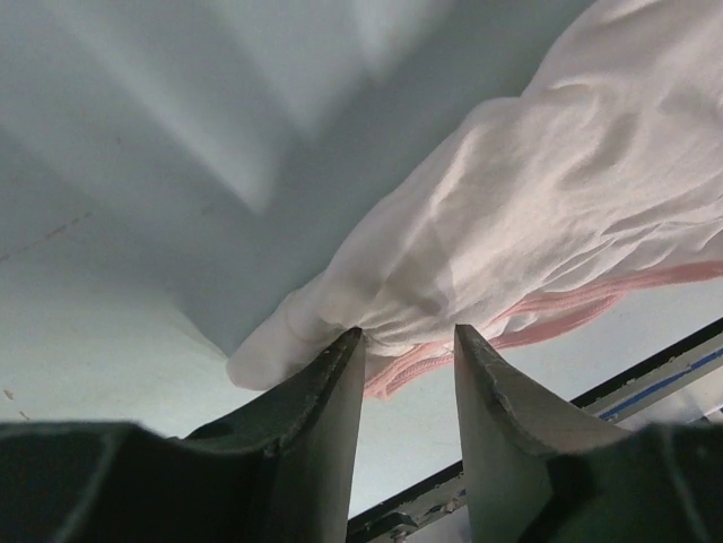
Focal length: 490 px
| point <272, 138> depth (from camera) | 94 mm. |
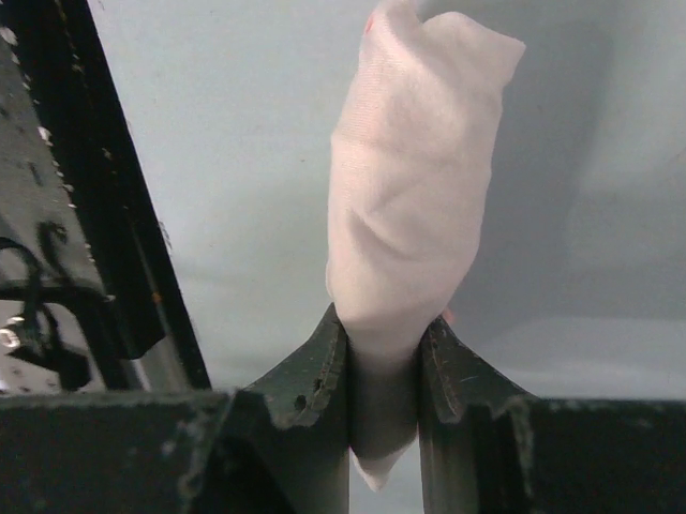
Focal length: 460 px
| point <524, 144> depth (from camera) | 120 mm. |
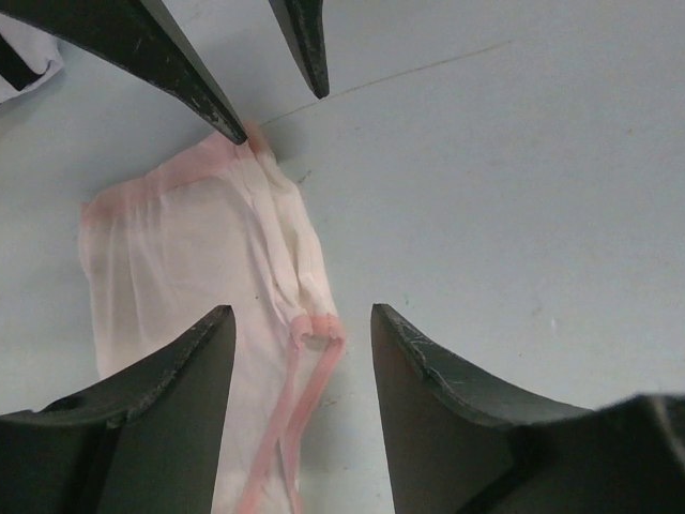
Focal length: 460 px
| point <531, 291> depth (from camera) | 166 mm. |
